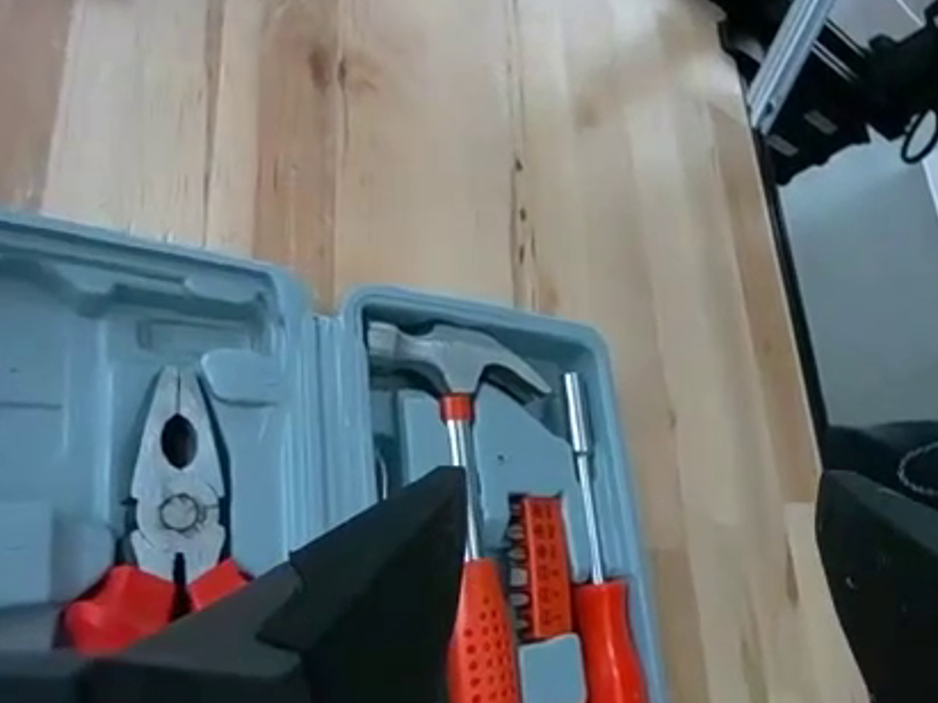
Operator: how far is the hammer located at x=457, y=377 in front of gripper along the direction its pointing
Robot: 146mm
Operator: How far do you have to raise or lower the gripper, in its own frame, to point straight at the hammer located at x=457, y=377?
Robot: Down 35mm
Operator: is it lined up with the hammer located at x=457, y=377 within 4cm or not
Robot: Nope
